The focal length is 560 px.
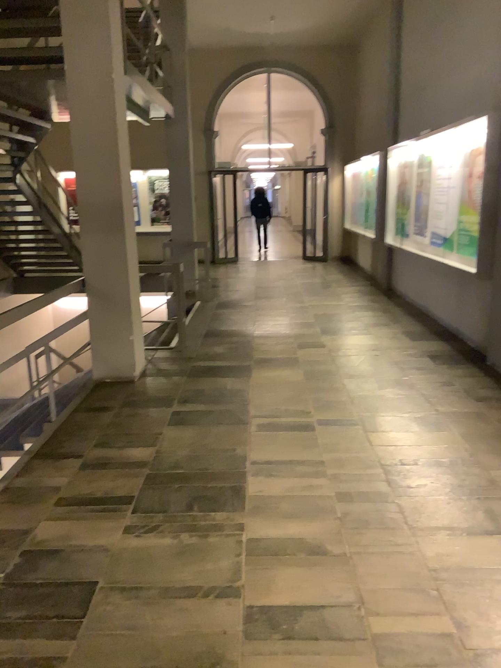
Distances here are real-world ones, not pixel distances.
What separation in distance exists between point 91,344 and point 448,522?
3289 mm

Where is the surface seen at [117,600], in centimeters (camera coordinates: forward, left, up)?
(214, 51, -105)

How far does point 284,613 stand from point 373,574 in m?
0.43

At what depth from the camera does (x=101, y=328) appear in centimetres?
472

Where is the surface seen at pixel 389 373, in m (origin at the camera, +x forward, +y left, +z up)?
(4.82, -1.21, -0.40)

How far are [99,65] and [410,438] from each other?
354 centimetres

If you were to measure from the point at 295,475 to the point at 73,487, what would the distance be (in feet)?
3.96

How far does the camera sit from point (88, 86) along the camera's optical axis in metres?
4.32

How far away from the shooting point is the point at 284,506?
278 centimetres

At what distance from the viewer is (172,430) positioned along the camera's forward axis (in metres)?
3.74

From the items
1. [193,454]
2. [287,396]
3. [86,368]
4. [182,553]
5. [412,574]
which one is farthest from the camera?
[86,368]

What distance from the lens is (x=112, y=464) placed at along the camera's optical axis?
3256mm

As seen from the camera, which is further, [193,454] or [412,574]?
[193,454]

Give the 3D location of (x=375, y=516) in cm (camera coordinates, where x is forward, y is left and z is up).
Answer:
(267, -61, -91)

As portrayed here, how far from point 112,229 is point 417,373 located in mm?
2845

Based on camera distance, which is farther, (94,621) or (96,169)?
(96,169)

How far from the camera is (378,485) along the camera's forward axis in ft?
9.72

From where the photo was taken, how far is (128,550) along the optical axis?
8.02ft

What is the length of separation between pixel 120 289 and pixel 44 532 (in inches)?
94.3

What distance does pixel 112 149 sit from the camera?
4.37 m

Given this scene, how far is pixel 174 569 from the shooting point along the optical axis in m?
2.31

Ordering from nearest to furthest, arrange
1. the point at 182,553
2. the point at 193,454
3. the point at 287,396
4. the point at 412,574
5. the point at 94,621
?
the point at 94,621 → the point at 412,574 → the point at 182,553 → the point at 193,454 → the point at 287,396
